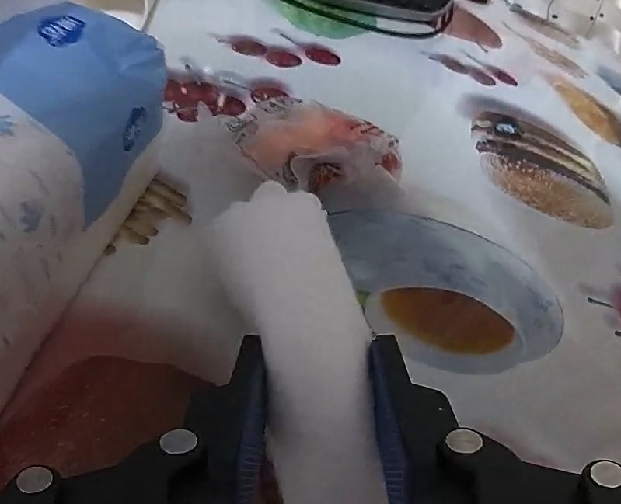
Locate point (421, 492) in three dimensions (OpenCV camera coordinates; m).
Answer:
(0.018, 0.040, 0.071)

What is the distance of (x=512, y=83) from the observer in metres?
0.299

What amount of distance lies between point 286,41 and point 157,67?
146 mm

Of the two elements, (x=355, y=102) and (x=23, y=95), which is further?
(x=355, y=102)

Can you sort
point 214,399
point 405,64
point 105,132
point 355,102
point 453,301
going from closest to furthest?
1. point 214,399
2. point 105,132
3. point 453,301
4. point 355,102
5. point 405,64

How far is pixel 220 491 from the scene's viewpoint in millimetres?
71

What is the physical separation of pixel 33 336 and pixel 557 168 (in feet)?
0.859

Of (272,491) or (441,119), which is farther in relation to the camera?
(441,119)

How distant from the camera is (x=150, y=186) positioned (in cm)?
17.1

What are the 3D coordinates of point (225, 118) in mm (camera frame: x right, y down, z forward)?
(-37, -59, 204)

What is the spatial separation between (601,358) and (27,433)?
20.5 cm

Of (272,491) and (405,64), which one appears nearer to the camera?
(272,491)

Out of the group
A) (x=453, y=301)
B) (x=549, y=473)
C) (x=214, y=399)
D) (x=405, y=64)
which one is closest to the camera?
(x=549, y=473)

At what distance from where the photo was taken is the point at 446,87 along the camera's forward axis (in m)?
0.269

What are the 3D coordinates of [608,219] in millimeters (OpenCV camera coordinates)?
(164, -16, 227)

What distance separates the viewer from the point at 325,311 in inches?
4.61

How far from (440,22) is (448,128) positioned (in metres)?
0.155

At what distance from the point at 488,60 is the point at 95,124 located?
0.968ft

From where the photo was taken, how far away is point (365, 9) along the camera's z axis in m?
0.307

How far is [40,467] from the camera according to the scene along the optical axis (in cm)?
6.8

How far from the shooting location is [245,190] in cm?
18.0

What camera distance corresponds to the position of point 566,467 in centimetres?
13.5

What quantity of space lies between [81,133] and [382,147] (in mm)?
107
